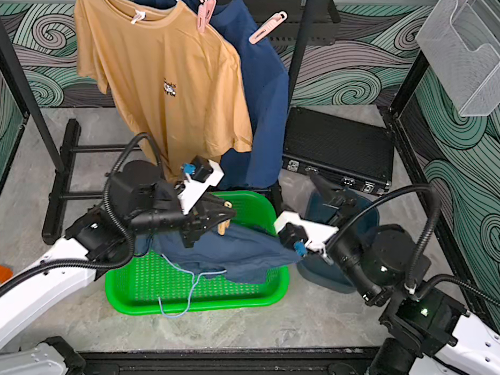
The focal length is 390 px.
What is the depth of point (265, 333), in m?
0.816
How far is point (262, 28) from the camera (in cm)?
59.6
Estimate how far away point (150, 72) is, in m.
0.788
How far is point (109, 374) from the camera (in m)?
0.770
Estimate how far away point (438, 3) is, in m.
0.922
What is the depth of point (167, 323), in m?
0.825
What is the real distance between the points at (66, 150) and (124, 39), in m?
0.441
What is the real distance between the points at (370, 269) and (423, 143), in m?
0.778
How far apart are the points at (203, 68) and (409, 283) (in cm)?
44.2
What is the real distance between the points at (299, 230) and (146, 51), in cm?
42.7
